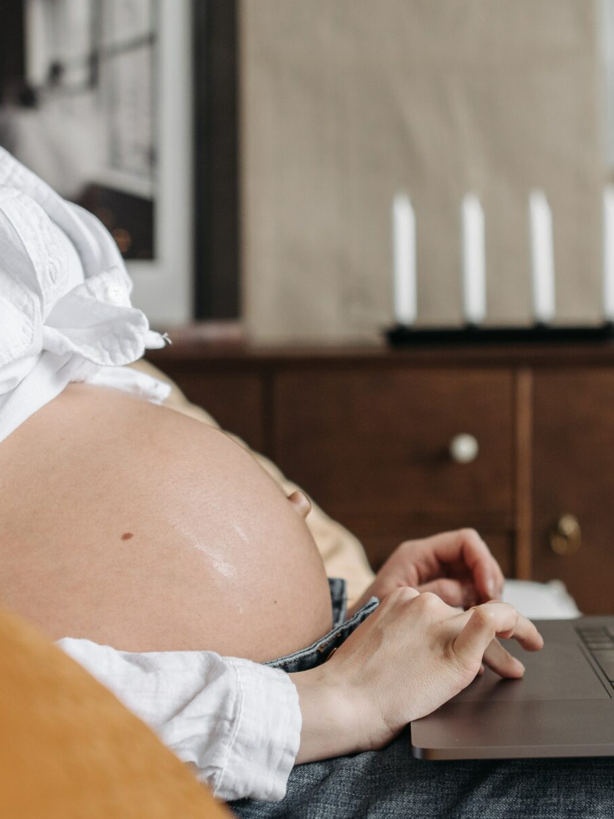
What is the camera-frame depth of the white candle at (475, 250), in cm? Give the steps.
Opposite edges: (474, 193), (473, 323)
True size across the line of sight: about 22.2 cm
Size in the image = sqrt((474 - 473)^2 + (323 - 193)^2) = 130 px
Focal length: about 1150 px
Depth = focal length * true size / size in the image = 1150 * 22.2 / 130 = 196.4 cm
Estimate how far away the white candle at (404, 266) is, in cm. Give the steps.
Opposite edges: (403, 192), (406, 324)
True size across the line of sight: about 22.5 cm
Size in the image = sqrt((406 - 403)^2 + (324 - 192)^2) = 132 px
Depth = focal length * true size / size in the image = 1150 * 22.5 / 132 = 196.0 cm
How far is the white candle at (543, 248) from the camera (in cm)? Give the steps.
Opposite edges: (539, 189), (544, 323)
True size across the line of sight: about 22.1 cm
Size in the image = sqrt((544 - 539)^2 + (323 - 189)^2) = 134 px
Depth = focal length * true size / size in the image = 1150 * 22.1 / 134 = 189.7 cm
